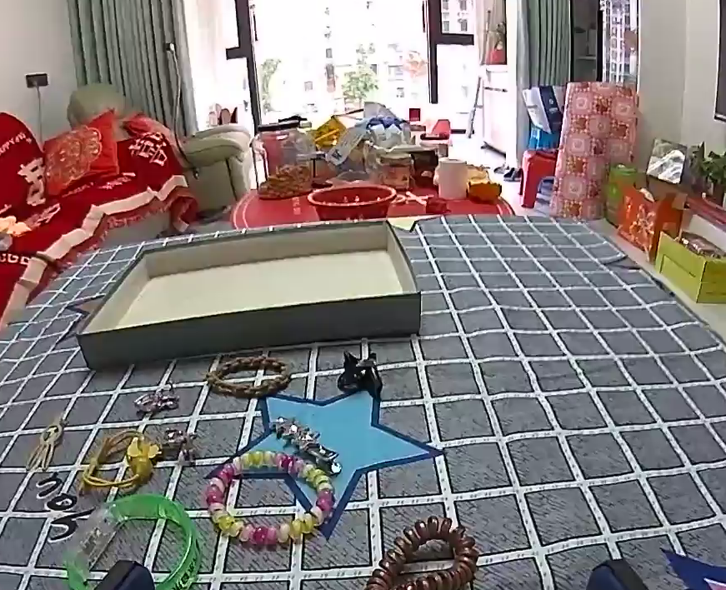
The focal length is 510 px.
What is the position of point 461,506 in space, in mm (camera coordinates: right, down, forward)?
(51, 106, 241)

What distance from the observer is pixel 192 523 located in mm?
226

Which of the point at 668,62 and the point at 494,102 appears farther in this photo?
the point at 494,102

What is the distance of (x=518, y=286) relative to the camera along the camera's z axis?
487mm

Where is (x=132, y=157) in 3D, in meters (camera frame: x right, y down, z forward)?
(-1.034, -0.683, 2.147)

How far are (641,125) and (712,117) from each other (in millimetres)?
423

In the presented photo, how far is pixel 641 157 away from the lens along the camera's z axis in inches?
97.74

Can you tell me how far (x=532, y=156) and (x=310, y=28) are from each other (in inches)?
105.95

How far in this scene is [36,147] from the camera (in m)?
2.077

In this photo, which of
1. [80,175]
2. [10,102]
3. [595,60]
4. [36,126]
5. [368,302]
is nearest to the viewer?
[368,302]

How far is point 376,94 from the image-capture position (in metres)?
4.656

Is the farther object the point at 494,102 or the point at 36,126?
the point at 494,102

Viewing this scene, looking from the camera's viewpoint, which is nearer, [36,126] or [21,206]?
[21,206]

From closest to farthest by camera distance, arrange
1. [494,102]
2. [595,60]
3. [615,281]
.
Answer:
[615,281] < [595,60] < [494,102]

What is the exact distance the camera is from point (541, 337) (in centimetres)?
39.4

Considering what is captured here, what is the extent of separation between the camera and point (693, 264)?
1.699m

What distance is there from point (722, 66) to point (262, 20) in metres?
3.818

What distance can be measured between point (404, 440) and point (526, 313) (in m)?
0.199

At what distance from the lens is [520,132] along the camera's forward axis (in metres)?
3.392

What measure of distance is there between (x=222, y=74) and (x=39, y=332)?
4461 mm

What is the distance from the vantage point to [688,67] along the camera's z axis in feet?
7.209

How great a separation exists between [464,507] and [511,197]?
3.069m

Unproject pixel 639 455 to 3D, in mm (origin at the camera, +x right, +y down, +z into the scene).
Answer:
(167, 88, 265)
